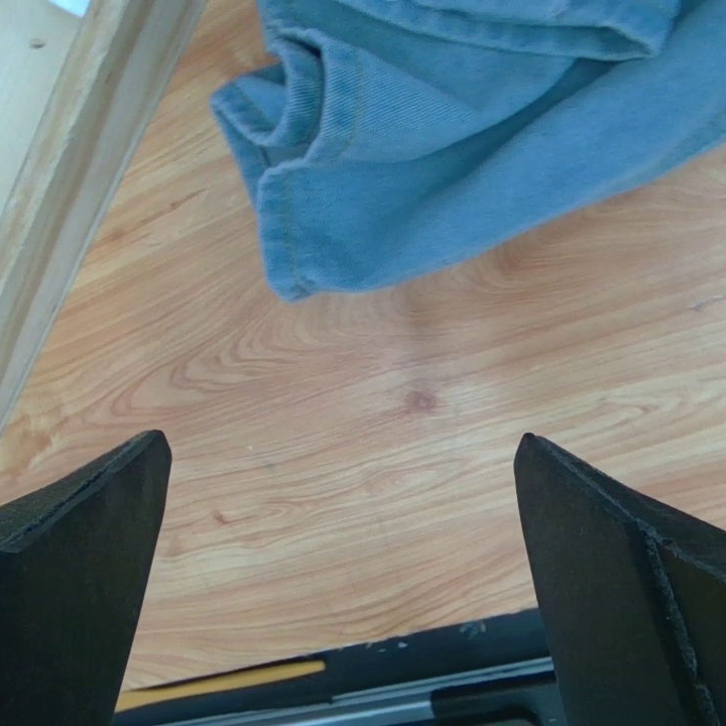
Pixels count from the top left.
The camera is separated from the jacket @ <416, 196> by 11.3 in.
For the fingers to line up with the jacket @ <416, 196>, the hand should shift 1.2 in right.
